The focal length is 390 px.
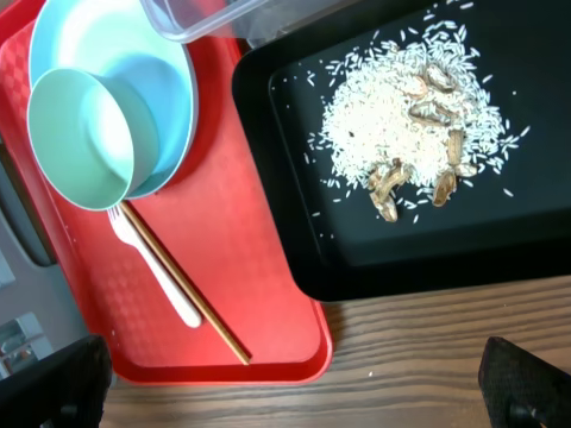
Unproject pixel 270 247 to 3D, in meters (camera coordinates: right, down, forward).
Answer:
(-0.013, 0.030, 0.340)

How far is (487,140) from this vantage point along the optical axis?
0.812ft

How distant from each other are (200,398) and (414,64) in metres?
0.403

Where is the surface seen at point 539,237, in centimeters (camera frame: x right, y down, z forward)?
(17.1, 1.6, 25.3)

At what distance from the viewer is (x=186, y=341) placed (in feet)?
1.366

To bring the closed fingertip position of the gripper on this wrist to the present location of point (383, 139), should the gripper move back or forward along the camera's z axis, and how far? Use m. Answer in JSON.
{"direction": "forward", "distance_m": 0.171}

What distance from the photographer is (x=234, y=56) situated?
294 millimetres

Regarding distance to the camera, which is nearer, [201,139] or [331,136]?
[331,136]

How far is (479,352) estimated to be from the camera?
0.965 ft

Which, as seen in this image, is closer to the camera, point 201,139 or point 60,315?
point 201,139

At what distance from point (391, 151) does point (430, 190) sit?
0.130ft

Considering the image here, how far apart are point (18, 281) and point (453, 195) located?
446 millimetres

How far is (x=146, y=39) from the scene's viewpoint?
1.052 feet

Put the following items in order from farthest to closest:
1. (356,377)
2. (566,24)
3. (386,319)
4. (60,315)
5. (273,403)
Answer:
(60,315) > (273,403) > (356,377) > (386,319) > (566,24)

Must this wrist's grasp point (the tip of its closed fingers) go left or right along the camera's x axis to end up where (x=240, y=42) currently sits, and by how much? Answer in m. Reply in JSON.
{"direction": "left", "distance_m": 0.036}

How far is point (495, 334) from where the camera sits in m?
0.286

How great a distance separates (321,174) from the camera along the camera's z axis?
300 mm

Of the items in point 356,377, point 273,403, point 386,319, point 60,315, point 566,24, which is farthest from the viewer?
point 60,315

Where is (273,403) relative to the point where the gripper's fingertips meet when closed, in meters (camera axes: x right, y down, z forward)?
(-0.015, 0.160, 0.301)

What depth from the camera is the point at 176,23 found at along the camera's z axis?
20.4 centimetres

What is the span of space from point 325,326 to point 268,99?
0.191m

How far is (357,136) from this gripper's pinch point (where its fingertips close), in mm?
209

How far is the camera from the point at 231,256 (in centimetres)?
35.9

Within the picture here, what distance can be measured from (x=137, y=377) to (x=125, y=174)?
244 millimetres

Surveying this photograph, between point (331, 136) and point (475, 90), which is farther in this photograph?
point (331, 136)

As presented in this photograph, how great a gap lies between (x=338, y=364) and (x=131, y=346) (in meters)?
0.252

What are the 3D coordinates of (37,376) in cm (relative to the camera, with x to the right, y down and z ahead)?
(-4.5, 3.0, 7.1)
